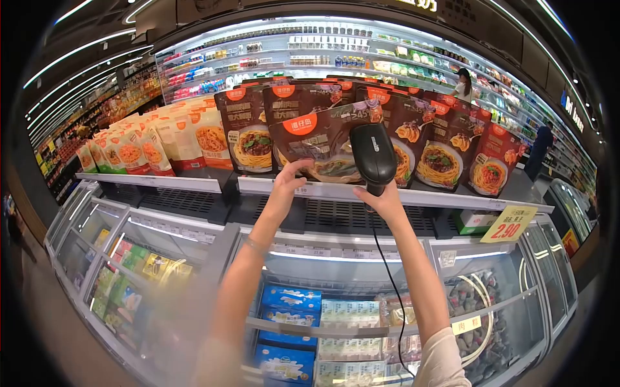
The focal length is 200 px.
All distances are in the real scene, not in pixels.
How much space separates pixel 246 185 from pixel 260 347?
0.717 metres

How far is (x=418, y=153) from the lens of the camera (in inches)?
16.86

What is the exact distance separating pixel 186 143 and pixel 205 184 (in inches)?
6.21

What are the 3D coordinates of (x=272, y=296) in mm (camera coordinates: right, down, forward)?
(-165, 452, 783)

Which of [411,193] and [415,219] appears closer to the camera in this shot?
[411,193]

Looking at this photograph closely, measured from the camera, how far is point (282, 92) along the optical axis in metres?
0.418

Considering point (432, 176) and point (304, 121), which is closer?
point (304, 121)

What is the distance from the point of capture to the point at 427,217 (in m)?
0.733

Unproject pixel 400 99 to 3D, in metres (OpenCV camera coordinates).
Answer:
(0.202, -0.210, 0.372)

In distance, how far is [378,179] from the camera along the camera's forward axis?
269mm

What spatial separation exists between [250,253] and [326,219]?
1.471ft

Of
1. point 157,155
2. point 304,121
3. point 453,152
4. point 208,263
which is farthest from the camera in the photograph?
point 208,263

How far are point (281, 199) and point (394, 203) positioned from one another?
0.193 meters

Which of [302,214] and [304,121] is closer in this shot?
[304,121]

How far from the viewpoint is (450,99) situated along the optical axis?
496mm

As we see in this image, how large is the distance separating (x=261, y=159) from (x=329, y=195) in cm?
20.8

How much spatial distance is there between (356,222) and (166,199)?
0.906 metres

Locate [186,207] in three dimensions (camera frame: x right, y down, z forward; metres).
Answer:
(-0.558, 0.060, 0.774)

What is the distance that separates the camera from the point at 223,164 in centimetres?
57.1

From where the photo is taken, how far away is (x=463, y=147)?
0.397 m

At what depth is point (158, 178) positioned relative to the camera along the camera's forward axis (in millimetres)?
537

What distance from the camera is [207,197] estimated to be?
0.805 m

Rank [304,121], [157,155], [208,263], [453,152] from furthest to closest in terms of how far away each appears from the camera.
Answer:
[208,263] → [157,155] → [453,152] → [304,121]
